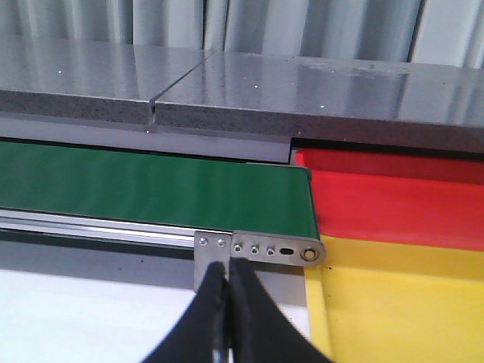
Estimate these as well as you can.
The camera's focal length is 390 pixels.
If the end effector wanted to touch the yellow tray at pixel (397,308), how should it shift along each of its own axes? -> Right by 15.2 cm, down by 16.1 cm and forward by 20.1 cm.
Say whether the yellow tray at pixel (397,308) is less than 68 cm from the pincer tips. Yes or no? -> Yes.
